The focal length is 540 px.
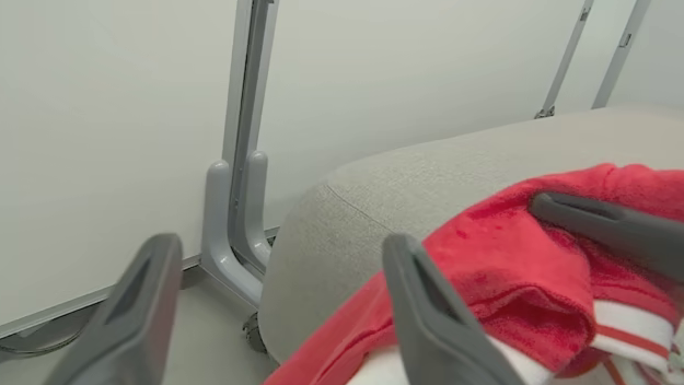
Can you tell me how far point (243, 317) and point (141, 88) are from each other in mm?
404

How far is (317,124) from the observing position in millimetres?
924

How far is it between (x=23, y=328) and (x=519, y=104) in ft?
4.191

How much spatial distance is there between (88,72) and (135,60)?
0.192 ft

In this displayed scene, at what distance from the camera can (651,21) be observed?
4.560 feet

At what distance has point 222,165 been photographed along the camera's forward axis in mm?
791

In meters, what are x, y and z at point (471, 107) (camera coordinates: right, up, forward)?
(0.301, 0.199, 1.297)

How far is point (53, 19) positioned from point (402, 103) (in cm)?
68.7

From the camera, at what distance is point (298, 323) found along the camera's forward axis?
580mm

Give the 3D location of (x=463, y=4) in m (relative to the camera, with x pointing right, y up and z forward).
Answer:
(0.235, 0.366, 1.077)

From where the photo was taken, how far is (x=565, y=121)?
0.889m

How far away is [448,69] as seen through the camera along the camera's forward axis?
1147 mm

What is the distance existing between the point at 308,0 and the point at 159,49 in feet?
0.819

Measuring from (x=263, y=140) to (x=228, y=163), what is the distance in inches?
2.84

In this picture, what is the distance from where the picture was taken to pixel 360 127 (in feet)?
3.343

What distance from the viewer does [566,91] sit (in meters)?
1.582

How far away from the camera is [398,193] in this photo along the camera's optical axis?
0.547m

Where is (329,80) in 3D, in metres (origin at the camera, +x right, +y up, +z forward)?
(-0.022, 0.186, 0.895)
